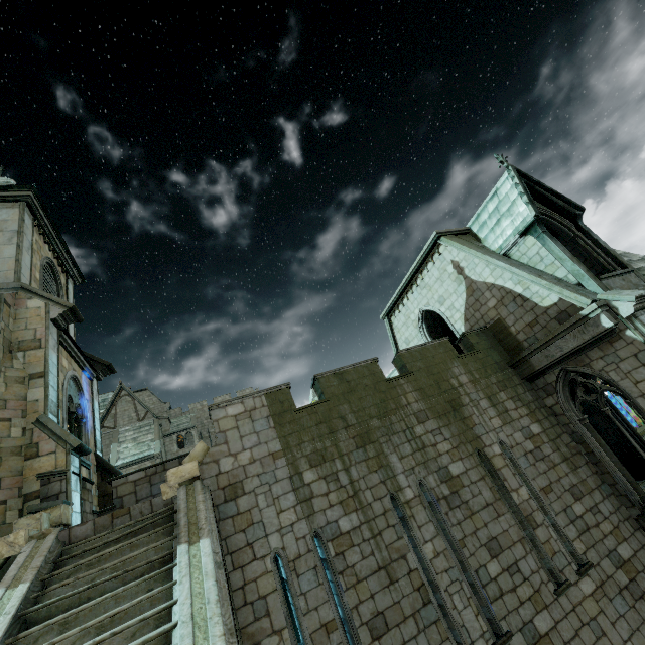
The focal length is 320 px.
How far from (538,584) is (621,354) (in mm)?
6563

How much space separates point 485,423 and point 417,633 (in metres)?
5.84

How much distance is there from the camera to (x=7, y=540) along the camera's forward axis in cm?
636

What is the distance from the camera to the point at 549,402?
1136 centimetres

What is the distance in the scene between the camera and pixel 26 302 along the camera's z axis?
10.6 meters

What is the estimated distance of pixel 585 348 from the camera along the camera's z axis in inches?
392

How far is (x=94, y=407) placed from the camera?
42.8 ft

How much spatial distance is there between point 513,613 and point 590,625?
1.98 m

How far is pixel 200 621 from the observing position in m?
4.24

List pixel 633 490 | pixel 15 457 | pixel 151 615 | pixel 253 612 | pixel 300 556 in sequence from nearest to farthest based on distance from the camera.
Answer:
pixel 151 615 → pixel 253 612 → pixel 300 556 → pixel 15 457 → pixel 633 490

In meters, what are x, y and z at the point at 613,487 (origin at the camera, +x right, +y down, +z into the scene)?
(9.09, 5.15, 10.08)

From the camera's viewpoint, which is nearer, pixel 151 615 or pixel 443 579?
pixel 151 615

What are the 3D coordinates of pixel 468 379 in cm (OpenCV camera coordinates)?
(510, 200, 1130)

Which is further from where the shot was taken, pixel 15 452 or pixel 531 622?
pixel 15 452

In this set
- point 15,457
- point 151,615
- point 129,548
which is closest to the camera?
point 151,615

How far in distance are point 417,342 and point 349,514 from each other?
10.7 metres

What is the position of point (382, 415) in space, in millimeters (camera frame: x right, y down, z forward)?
(1817, 2825, 9773)

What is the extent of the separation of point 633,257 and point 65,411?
71.2ft

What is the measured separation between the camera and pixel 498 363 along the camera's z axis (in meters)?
12.1

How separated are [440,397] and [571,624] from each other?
5.96 meters

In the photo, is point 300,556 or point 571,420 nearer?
point 300,556

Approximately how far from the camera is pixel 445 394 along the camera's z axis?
10.7 m

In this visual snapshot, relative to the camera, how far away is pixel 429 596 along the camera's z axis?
7477mm
